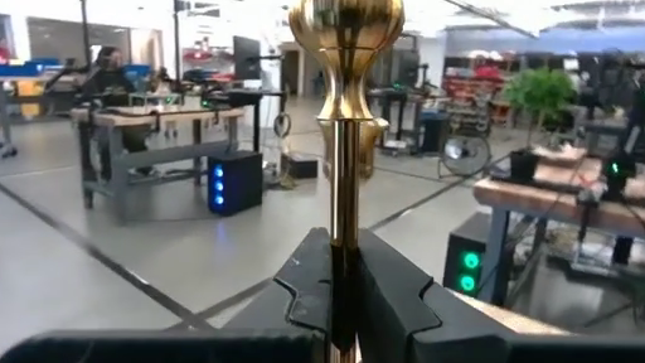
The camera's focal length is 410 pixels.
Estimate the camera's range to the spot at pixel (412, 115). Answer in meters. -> It's roughly 5.529 meters from the lens.
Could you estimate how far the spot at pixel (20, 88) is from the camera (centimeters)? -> It's about 475.7 centimeters away.
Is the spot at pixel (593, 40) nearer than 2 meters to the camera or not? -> no
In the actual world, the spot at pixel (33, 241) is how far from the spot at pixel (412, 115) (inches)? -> About 175.5 inches apart.
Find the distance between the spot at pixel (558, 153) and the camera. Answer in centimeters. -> Its depth is about 191.8 centimeters.
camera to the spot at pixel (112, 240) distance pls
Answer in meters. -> The depth is 2.777 meters.
